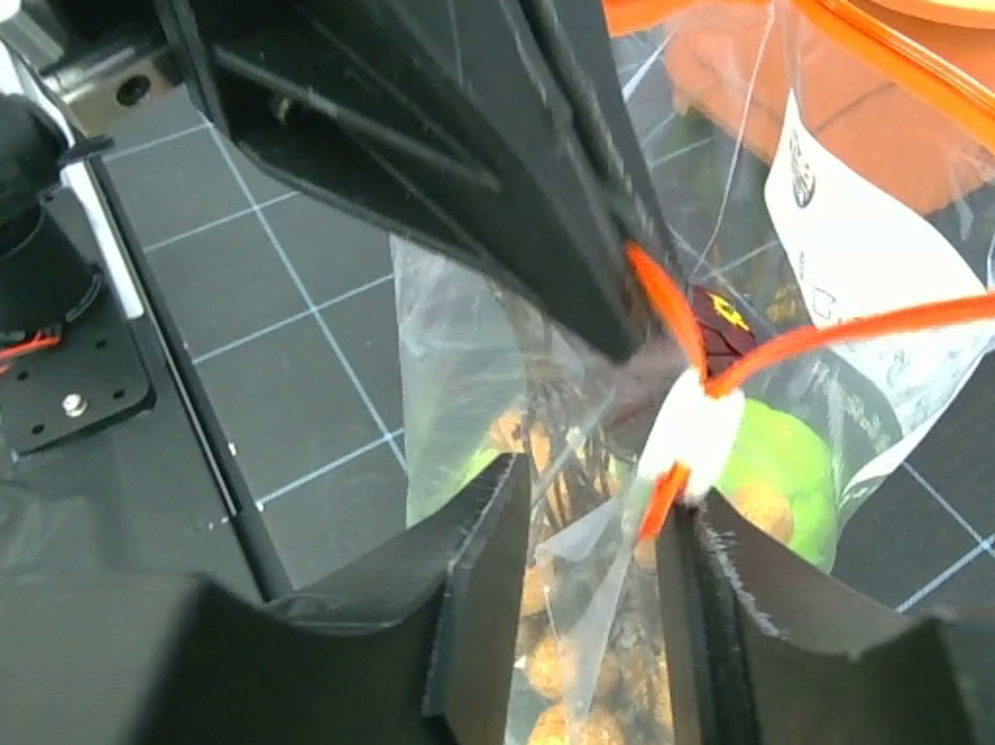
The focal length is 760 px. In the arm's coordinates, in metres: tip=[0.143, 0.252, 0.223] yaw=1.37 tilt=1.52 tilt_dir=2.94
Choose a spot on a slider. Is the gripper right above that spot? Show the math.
Slider: at (688, 436)
Going straight down, the gripper lands at: (595, 727)
Gap right in the picture ≈ 0.017 m
Gap up in the picture ≈ -0.009 m, after correcting for the viewing angle (in raw pixels, the point is above the landing spot)
Picture right, in the arm's axes = (cos(yaw), sin(yaw)) = (cos(1.37), sin(1.37)) = (0.199, 0.980)
Picture up, in the arm's axes = (-sin(yaw), cos(yaw)) = (-0.980, 0.199)
Move = gap right * picture right + gap up * picture up = 0.017 * (0.199, 0.980) + (-0.009) * (-0.980, 0.199) = (0.012, 0.015) m
New position = tip + move = (0.143, 0.252) + (0.012, 0.015) = (0.155, 0.267) m
Length of the move = sqrt(0.012^2 + 0.015^2) = 0.019 m
Lined up (within 0.02 m)? 0.019 < 0.02, so yes
